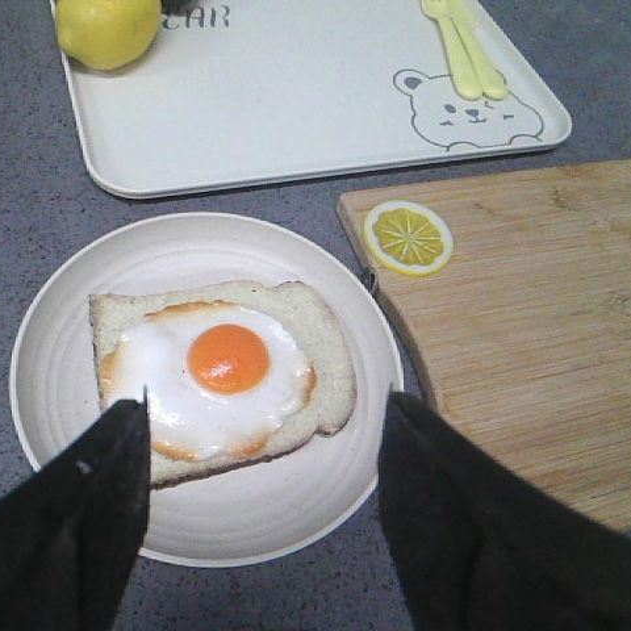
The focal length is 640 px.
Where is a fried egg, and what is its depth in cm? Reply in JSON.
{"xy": [218, 367], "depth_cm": 32.7}
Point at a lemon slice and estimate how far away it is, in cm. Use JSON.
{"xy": [406, 235], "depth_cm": 40.9}
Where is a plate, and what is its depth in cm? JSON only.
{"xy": [257, 513], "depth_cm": 31.1}
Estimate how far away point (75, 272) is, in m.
0.352
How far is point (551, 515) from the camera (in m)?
0.076
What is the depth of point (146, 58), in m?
0.496
